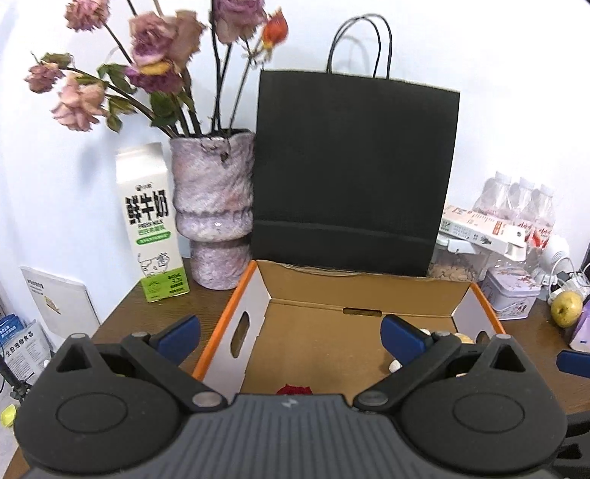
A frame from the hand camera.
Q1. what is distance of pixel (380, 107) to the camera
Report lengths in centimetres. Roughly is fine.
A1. 30 centimetres

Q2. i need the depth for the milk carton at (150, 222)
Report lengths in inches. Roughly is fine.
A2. 14 inches

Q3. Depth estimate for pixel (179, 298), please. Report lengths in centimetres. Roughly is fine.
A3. 41 centimetres

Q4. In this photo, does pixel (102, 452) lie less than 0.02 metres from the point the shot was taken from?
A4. no

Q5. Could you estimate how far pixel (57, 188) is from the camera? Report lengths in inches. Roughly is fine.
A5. 20 inches

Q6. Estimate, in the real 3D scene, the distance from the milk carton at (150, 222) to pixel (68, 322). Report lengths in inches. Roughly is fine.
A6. 31 inches

